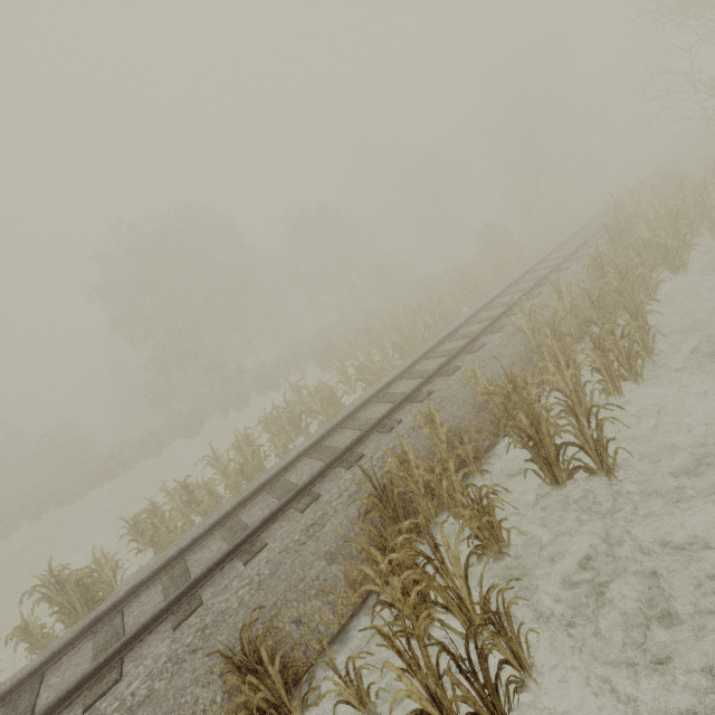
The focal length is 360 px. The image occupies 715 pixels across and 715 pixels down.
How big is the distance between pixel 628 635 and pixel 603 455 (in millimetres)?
2108

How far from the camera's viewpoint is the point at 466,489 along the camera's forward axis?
450 centimetres

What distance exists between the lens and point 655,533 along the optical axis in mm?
4312

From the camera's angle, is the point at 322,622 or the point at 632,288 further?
the point at 632,288

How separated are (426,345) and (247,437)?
7.21m

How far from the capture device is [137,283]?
2539cm

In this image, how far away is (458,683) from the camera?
2920mm

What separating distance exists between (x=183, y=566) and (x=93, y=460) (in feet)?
78.7

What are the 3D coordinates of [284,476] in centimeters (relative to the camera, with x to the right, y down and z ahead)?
(-174, 284, 852)

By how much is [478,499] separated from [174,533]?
323 inches

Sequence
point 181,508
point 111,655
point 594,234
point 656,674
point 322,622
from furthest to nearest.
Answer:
point 594,234, point 181,508, point 111,655, point 322,622, point 656,674

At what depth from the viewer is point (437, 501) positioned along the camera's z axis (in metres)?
5.63

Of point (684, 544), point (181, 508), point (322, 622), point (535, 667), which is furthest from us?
point (181, 508)

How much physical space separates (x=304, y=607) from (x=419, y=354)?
29.1 ft

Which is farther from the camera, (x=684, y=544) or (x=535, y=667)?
(x=684, y=544)

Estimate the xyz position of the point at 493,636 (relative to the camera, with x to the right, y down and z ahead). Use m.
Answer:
(1.18, 2.42, 3.10)

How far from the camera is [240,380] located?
26469 mm

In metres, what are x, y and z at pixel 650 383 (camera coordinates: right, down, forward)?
(5.49, 0.49, 6.69)

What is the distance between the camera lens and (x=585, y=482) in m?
5.48

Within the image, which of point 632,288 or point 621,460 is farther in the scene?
point 632,288

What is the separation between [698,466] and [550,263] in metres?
12.4

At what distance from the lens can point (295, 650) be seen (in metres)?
4.61
